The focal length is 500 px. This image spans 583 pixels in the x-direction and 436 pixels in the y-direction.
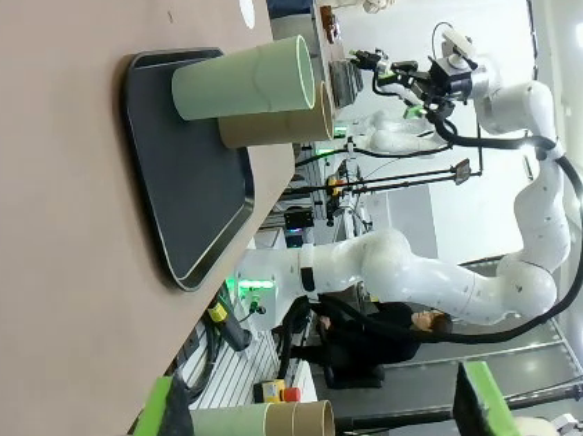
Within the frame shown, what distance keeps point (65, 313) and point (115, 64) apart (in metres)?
0.246

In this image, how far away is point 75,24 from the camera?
1.283ft

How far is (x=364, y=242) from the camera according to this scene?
108.2cm

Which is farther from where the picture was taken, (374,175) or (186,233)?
(374,175)

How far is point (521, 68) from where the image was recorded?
3.242 metres

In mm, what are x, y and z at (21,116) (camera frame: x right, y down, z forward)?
(-198, -72, 325)

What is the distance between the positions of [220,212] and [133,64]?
274mm

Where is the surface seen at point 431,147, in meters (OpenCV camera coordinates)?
(0.677, -0.343, 2.360)

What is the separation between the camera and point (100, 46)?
1.420 ft

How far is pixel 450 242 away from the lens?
3583 millimetres

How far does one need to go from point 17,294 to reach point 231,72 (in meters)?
0.344

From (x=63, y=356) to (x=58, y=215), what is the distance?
0.351 ft

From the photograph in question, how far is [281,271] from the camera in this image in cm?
107.5

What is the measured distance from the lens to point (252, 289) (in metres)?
1.072

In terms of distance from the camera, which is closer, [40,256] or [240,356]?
[40,256]

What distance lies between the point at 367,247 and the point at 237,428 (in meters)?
0.497

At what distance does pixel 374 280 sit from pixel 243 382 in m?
0.373

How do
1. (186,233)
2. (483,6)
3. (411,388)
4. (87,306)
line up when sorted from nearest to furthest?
1. (87,306)
2. (186,233)
3. (483,6)
4. (411,388)

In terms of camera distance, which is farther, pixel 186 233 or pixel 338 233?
pixel 338 233

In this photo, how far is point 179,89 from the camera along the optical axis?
0.568 meters

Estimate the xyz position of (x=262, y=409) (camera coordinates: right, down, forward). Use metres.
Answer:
(-0.048, 0.293, 0.734)

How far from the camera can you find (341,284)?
1.081 metres

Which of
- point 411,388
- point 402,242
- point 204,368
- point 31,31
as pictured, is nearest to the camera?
point 31,31
